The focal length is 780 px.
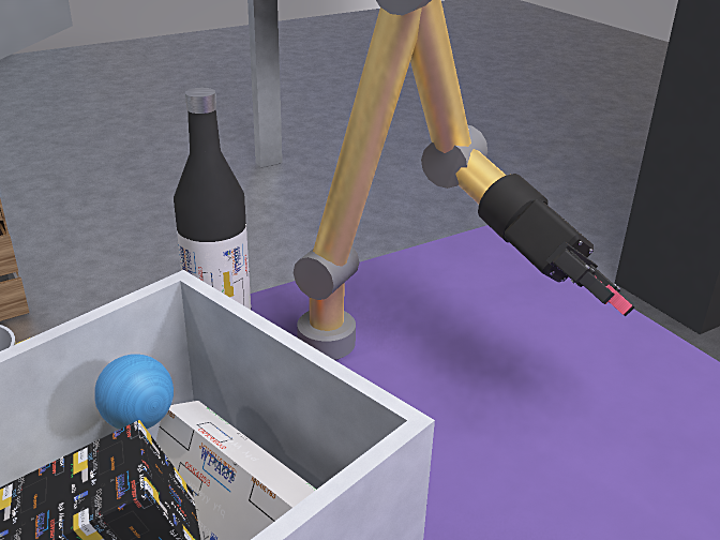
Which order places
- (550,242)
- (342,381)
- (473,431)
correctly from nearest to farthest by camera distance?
(342,381), (550,242), (473,431)

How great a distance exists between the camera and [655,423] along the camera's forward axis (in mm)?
818

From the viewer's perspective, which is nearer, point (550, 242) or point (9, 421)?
point (9, 421)

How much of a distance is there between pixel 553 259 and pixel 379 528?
0.29 metres

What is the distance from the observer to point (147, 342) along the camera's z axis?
713 mm

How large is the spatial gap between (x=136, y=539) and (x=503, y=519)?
1.209 ft

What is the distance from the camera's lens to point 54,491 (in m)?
0.46

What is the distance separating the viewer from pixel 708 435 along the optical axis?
0.81 metres

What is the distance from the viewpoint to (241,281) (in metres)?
0.87

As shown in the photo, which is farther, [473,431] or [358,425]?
[473,431]

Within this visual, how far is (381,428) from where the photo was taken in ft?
1.92

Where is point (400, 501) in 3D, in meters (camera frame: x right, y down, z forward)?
(0.029, 0.169, 0.568)

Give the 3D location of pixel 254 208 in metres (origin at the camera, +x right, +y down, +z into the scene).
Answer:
(-0.401, -0.234, 2.940)

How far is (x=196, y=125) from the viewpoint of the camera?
77.9cm

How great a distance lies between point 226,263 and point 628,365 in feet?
1.55

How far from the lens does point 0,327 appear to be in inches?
29.80

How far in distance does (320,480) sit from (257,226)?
219.2cm
